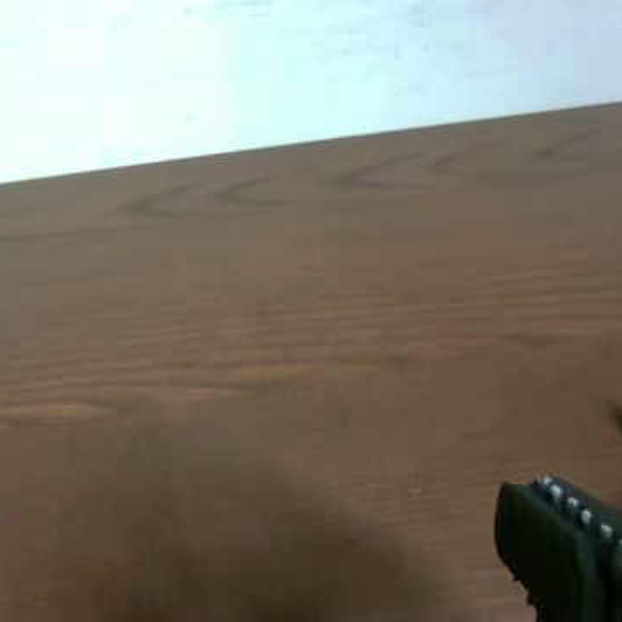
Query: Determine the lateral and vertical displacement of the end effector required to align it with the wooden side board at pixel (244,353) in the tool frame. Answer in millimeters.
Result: 1 mm left; 109 mm down
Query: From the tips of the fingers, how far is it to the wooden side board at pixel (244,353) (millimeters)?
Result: 264 mm
